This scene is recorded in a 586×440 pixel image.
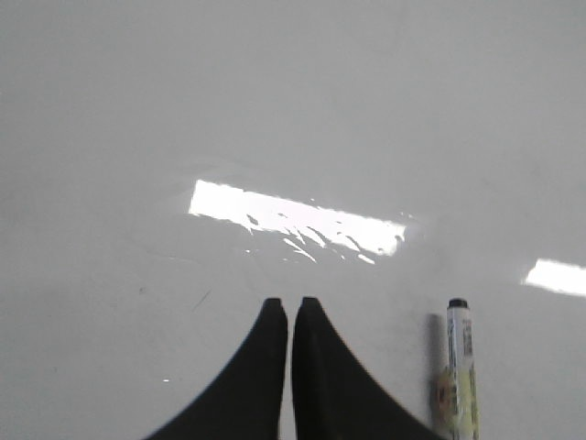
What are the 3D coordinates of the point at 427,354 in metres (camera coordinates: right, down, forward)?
(0.100, 0.114, 0.340)

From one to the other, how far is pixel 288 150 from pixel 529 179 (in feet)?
0.847

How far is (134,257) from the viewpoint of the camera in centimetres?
28.5

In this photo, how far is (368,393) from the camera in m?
0.074

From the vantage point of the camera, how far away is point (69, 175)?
28.8 cm

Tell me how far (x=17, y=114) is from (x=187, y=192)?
115mm

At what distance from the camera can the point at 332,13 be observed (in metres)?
0.436

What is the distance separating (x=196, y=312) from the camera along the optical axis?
288 millimetres

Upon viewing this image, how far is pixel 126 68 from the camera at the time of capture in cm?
32.9

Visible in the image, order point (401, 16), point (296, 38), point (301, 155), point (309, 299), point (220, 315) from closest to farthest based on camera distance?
point (309, 299)
point (220, 315)
point (301, 155)
point (296, 38)
point (401, 16)

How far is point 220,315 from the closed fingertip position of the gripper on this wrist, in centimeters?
18.7

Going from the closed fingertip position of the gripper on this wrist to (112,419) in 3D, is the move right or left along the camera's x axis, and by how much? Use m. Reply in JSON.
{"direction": "left", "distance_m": 0.100}

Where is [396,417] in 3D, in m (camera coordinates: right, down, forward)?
(0.015, 0.032, 0.067)

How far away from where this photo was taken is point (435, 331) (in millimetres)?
350

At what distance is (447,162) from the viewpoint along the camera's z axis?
1.381ft

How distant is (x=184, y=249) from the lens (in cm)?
29.9

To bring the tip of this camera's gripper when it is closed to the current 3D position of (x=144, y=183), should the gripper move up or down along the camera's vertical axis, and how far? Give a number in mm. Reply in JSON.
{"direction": "up", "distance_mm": 45}

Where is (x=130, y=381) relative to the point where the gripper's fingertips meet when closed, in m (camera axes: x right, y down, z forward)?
(-0.093, 0.070, 0.145)

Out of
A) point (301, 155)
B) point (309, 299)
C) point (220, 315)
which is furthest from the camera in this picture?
point (301, 155)

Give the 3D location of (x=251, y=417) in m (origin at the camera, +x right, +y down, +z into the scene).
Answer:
(-0.006, 0.031, 0.065)

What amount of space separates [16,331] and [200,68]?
21.9 cm

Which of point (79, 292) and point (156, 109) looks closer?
point (79, 292)

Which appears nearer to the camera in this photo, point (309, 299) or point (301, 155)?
point (309, 299)

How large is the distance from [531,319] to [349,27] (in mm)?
311

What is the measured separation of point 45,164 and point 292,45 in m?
0.225

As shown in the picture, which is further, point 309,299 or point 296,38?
point 296,38

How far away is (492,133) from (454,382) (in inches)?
10.25
